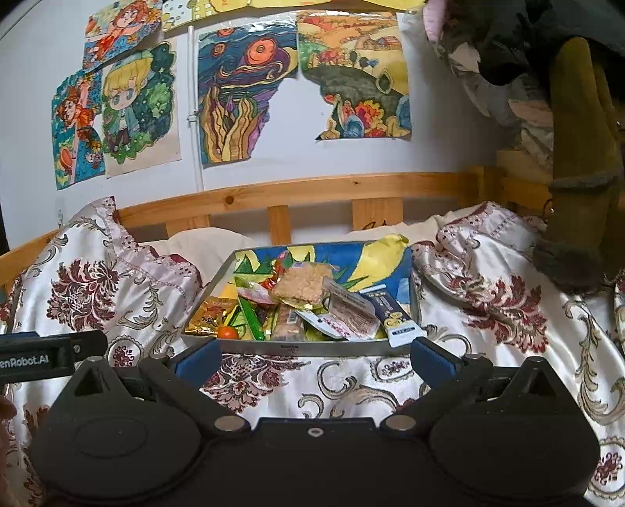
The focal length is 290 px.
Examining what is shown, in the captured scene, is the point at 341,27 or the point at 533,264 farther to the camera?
the point at 341,27

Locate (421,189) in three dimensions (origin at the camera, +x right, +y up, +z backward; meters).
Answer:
(0.240, 0.182, -0.618)

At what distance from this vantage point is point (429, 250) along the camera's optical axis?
48.3 centimetres

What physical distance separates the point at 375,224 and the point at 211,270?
14.80 inches

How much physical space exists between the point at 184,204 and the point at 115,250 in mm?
195

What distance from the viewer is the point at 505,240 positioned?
42.4 cm

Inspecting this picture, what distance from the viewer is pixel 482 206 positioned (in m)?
0.497

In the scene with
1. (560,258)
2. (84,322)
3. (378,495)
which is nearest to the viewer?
(378,495)

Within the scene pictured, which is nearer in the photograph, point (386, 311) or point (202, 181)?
point (386, 311)

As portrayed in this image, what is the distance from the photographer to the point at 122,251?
21.51 inches

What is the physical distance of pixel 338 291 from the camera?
391mm

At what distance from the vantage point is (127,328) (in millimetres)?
375

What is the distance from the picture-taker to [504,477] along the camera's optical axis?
0.033m

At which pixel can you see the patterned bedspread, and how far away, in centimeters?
(488, 312), 34.4 centimeters

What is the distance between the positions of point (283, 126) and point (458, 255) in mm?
477

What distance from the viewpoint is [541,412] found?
1.87 inches

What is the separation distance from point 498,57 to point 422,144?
0.387 m

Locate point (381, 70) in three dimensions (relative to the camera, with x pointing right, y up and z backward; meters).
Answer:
(0.156, 0.478, -0.573)
